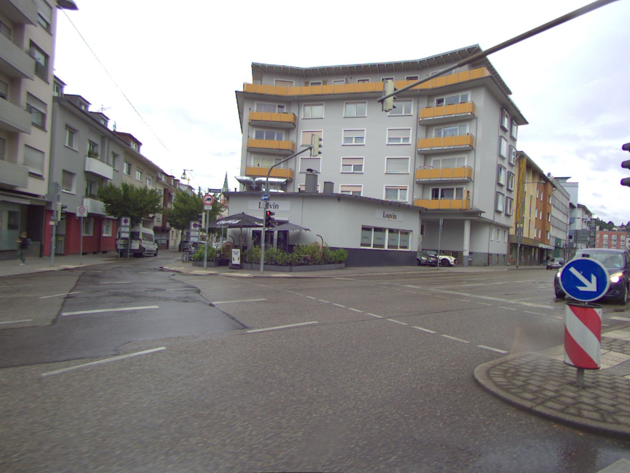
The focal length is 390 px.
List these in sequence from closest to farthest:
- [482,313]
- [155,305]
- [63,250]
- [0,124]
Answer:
1. [155,305]
2. [482,313]
3. [0,124]
4. [63,250]

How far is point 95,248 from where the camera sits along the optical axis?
1288 inches

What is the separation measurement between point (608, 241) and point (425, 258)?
28364 mm

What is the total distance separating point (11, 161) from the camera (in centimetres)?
1930

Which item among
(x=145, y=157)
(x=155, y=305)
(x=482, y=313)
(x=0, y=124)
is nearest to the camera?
(x=155, y=305)

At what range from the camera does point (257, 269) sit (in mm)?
21146

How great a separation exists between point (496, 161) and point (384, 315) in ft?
123

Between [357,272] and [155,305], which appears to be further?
[357,272]

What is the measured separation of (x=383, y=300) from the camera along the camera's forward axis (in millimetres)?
10491

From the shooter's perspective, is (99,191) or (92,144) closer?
(99,191)

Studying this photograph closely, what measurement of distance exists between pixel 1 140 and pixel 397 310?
74.9 feet

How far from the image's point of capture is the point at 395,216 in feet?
89.2

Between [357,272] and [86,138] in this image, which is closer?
[357,272]

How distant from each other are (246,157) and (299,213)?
1950cm

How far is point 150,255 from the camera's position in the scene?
32.3 m

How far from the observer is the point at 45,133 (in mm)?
23415

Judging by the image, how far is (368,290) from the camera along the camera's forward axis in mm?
12687

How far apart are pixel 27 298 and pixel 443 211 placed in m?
34.4

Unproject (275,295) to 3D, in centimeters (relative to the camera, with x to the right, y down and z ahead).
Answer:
(-110, 158, 1071)

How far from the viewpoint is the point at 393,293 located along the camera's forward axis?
12120 millimetres

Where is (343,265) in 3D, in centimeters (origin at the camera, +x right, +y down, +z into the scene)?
(176, 171, 2403)

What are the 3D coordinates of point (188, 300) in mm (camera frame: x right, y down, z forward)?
(-9936, 4857, 30008)

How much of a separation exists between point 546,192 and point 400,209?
49.0 m
